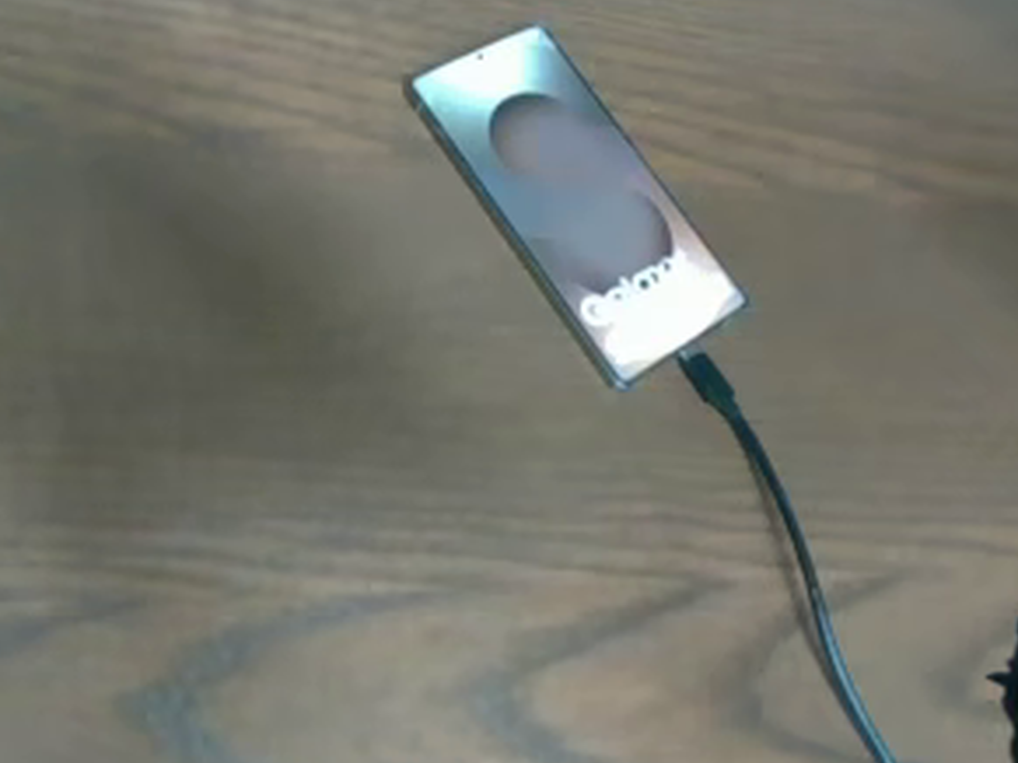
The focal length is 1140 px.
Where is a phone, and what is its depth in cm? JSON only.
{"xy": [578, 204], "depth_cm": 48.9}
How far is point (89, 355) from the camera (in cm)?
40.6
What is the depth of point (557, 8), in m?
0.547
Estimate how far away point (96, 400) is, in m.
0.400
